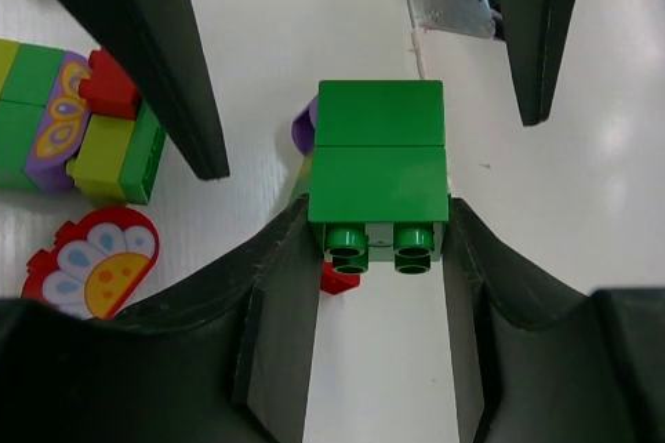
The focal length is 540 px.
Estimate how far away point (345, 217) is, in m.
0.12
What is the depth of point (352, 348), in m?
0.32
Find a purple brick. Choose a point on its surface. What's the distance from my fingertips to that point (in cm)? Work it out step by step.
Where the fingertips would meet: at (382, 211), depth ≈ 14.9 cm
Purple brick: at (62, 123), depth ≈ 24.3 cm
Ahead = object depth − fingertip depth = 24.3 − 14.9 = 9.4 cm
Right of the fingertips ≈ -14.9 cm
Down from the fingertips ≈ -2.8 cm
Straight-line distance = √(ahead² + right² + down²) = √(9.4² + (-14.9)² + (-2.8)²) = 17.8 cm
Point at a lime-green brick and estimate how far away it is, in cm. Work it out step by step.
Location: (29, 84)
Edge pixels: (11, 67), (53, 83)
Size in the image = √((53 − 11)² + (83 − 67)²) = 45 px
Real size ≈ 1.9 cm
Distance from the camera = focal length × real size ÷ size in the image = 540 × 1.9 ÷ 45 = 22.8 cm
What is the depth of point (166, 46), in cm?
12.3
